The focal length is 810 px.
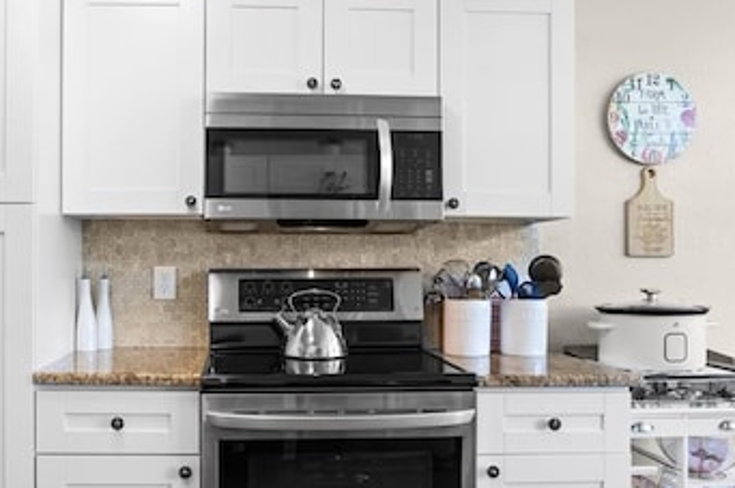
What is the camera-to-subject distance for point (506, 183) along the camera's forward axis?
110 inches

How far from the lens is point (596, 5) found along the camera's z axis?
130 inches

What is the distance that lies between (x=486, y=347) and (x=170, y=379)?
42.7 inches

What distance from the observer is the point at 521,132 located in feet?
9.15

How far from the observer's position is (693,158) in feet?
11.0

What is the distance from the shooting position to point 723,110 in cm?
337

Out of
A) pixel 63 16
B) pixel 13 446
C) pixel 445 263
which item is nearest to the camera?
pixel 13 446

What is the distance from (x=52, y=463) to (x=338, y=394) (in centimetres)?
82

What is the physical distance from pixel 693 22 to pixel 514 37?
3.19 ft

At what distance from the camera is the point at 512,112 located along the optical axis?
9.13 ft

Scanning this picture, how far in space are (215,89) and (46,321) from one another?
903mm

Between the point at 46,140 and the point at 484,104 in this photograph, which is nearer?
the point at 46,140

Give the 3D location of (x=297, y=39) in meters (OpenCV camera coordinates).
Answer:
(-0.23, -0.65, 2.66)

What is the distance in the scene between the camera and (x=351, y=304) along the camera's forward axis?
2.85m

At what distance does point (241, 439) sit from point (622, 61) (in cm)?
211

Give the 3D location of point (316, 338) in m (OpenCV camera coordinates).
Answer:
(-0.16, 0.30, 2.55)

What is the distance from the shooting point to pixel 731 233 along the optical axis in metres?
3.35

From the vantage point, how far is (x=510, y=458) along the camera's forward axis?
2.35 metres

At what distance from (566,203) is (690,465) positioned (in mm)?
954

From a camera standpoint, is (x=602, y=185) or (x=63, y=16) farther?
(x=602, y=185)

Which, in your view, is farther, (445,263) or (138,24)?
(445,263)

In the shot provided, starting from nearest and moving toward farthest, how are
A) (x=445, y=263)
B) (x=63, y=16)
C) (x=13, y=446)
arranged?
(x=13, y=446)
(x=63, y=16)
(x=445, y=263)

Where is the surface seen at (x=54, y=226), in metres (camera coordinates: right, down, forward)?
(-0.97, -0.06, 2.43)
